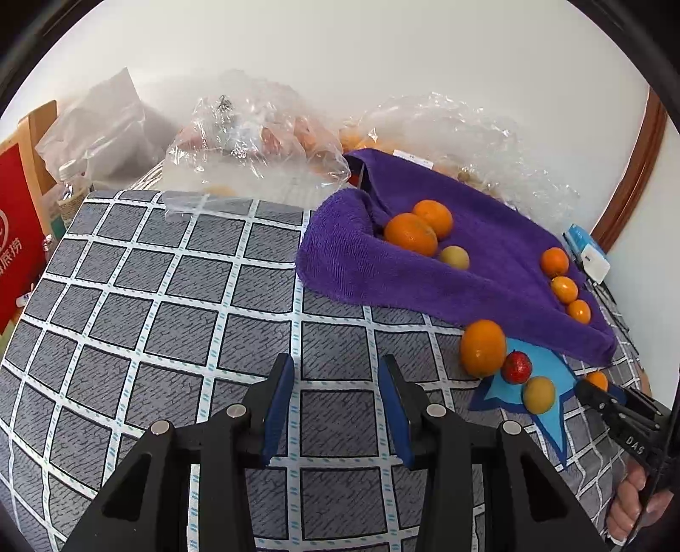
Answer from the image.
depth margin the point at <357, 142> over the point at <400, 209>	6.1 centimeters.
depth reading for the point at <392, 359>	10.9 centimeters.
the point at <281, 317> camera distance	14.0 centimeters.
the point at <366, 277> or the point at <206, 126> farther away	The point at <206, 126>.
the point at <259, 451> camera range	6.2 centimeters.
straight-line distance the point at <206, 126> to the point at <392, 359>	25.9 centimeters.
